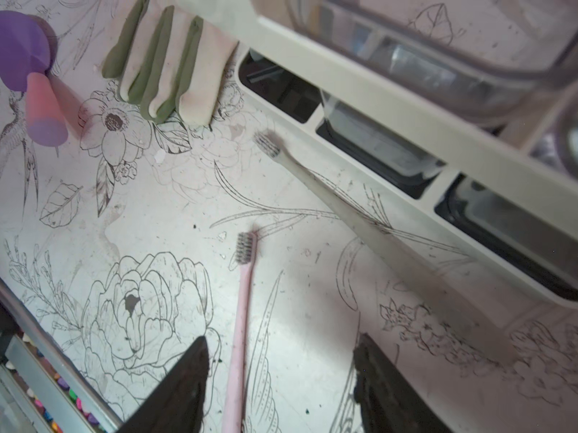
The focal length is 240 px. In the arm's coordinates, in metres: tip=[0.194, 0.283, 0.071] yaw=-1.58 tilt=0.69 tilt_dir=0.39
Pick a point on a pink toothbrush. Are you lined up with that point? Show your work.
Pink toothbrush: at (245, 251)
Where the gripper would land if lowered vertically: (313, 315)
Offset right in the image: about -0.041 m
Offset up in the image: about 0.037 m
Image right, in the arm's axes = (cos(yaw), sin(yaw)) = (cos(-1.58), sin(-1.58)) = (-0.009, -1.000)
Image up, in the arm's axes = (-sin(yaw), cos(yaw)) = (1.000, -0.009)
Move = offset right * image right + offset up * image up = -0.041 * (-0.009, -1.000) + 0.037 * (1.000, -0.009) = (0.037, 0.041) m
Target = tip + move = (0.194, 0.283) + (0.037, 0.041) = (0.231, 0.324) m
Distance to move = sqrt(0.037^2 + 0.041^2) = 0.055 m
Lined up (within 0.02 m)? 0.055 >= 0.02, so no
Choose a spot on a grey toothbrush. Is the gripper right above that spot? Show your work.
Grey toothbrush: at (474, 328)
Where the gripper would land if lowered vertically: (313, 315)
Offset right in the image: about 0.084 m
Offset up in the image: about 0.001 m
Image right, in the arm's axes = (cos(yaw), sin(yaw)) = (cos(-1.58), sin(-1.58)) = (-0.009, -1.000)
Image up, in the arm's axes = (-sin(yaw), cos(yaw)) = (1.000, -0.009)
Move = offset right * image right + offset up * image up = 0.084 * (-0.009, -1.000) + 0.001 * (1.000, -0.009) = (0.000, -0.084) m
Target = tip + move = (0.194, 0.283) + (0.000, -0.084) = (0.194, 0.199) m
Distance to move = sqrt(0.000^2 + (-0.084)^2) = 0.084 m
Lined up (within 0.02 m)? 0.084 >= 0.02, so no
